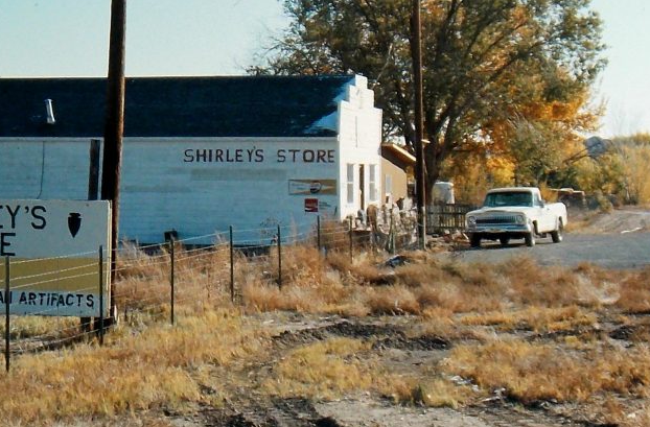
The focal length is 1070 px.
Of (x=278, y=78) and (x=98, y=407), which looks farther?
(x=278, y=78)

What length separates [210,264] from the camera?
21690 millimetres

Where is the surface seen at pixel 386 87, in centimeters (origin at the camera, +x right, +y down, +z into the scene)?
(292, -605, 5110)

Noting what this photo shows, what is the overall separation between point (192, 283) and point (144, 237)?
51.6 ft

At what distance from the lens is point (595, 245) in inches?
1349

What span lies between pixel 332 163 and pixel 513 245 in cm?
711

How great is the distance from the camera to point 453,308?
18.8 meters

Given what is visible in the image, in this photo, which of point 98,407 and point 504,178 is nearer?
point 98,407

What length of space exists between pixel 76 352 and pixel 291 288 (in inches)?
282

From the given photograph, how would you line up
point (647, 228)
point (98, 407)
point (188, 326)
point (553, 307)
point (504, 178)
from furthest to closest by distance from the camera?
point (504, 178) → point (647, 228) → point (553, 307) → point (188, 326) → point (98, 407)

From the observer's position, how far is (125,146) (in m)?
35.2

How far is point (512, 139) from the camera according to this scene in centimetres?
5219

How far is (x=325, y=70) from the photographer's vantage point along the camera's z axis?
5331 cm

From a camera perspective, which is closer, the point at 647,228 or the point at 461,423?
the point at 461,423

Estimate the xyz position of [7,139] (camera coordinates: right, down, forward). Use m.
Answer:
(-10.63, -2.49, 35.42)

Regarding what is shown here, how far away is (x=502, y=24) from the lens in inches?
2039

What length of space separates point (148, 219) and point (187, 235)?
4.58ft

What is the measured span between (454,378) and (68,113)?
26.4 metres

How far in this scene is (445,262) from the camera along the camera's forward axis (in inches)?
979

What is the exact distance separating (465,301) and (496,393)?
7.80m

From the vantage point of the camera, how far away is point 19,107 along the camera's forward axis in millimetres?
37093

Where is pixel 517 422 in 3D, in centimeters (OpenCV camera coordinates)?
(184, 200, 1029)

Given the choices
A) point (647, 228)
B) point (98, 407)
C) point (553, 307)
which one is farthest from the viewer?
point (647, 228)
